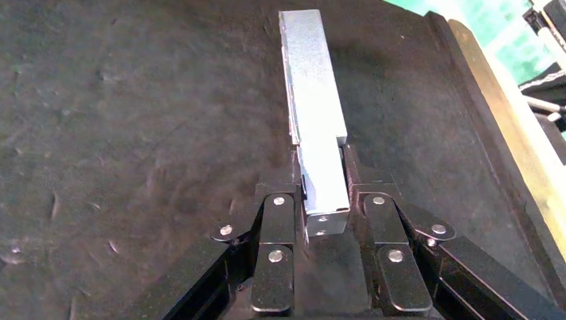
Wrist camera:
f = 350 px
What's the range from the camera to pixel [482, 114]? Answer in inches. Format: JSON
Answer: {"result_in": 11.7}
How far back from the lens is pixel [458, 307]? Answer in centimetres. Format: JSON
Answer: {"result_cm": 9.3}
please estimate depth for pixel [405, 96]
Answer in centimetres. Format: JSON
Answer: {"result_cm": 27.1}
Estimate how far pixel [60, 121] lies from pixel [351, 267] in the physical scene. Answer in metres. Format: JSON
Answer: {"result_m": 0.150}
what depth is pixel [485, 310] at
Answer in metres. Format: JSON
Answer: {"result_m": 0.083}
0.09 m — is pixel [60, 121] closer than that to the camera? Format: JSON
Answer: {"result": false}
